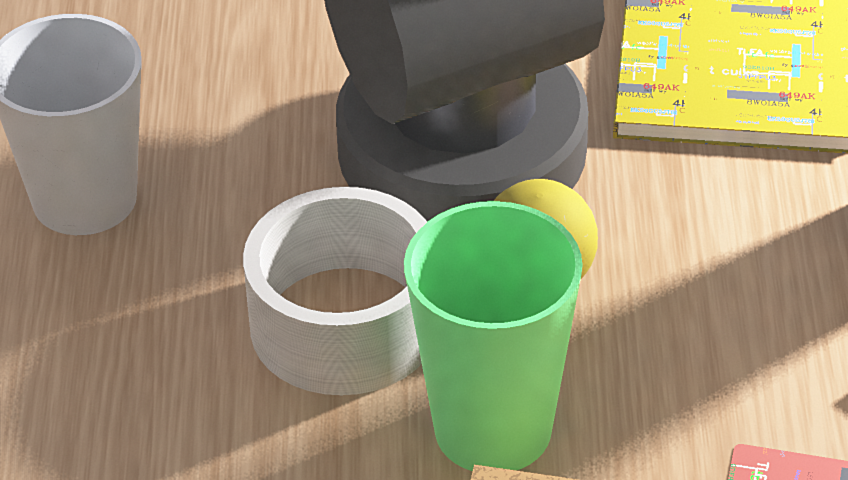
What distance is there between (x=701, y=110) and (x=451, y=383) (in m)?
0.27

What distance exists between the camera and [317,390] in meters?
1.17

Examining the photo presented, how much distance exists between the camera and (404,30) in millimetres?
1155

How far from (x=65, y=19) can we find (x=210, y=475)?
24.8 centimetres

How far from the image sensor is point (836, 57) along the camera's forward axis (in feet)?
4.33

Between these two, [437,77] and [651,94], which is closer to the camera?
[437,77]

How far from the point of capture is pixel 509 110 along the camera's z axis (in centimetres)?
122.9

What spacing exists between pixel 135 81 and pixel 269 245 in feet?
0.34

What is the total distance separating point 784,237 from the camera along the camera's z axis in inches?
48.85

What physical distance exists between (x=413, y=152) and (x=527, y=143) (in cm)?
5.7

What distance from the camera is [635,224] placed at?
1.25 metres

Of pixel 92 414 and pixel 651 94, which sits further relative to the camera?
pixel 651 94

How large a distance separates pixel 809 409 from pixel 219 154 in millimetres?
337

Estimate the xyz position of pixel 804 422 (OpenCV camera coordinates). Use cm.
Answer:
(17.6, 8.4, 115.5)

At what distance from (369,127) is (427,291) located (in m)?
0.17

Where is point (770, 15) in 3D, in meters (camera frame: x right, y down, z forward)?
(0.186, -0.121, 1.344)

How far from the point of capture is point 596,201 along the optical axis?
1.26m

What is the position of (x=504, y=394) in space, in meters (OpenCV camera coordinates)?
(0.035, 0.067, 1.088)

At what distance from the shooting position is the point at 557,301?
3.482 ft

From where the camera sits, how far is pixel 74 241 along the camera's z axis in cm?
124.8

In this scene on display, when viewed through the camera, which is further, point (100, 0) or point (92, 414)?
point (100, 0)

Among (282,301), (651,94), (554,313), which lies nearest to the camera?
(554,313)

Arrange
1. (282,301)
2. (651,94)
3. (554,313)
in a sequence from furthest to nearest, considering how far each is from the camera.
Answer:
(651,94) → (282,301) → (554,313)
